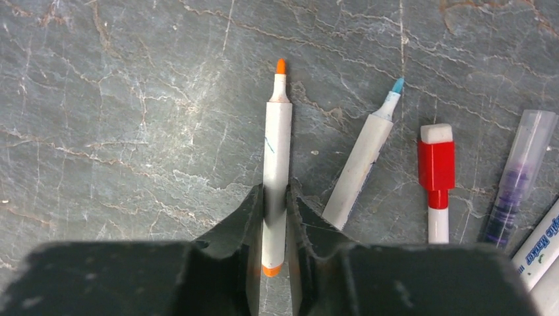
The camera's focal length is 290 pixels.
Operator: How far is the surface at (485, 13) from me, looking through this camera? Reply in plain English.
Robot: As far as I can tell, the surface at (485, 13) is 130 mm from the camera.
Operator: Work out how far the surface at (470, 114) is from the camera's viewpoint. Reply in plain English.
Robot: The distance from the camera to the surface at (470, 114) comes out to 139 mm.
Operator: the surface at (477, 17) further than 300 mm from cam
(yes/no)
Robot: No.
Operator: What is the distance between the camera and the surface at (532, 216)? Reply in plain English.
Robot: Along the camera's viewing axis, the surface at (532, 216) is 145 mm out.
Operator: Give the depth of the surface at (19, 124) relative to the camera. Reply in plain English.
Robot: Looking through the camera, the surface at (19, 124) is about 157 mm away.
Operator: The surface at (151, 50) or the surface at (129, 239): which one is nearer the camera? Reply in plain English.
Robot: Between the surface at (151, 50) and the surface at (129, 239), the one that comes first in depth is the surface at (151, 50).
